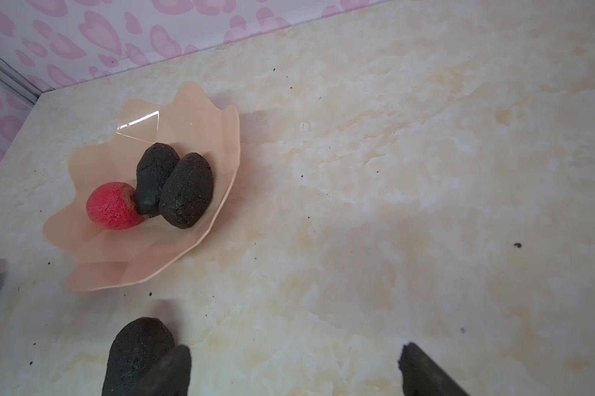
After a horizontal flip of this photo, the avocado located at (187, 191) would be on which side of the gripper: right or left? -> right
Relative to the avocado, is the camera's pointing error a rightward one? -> yes
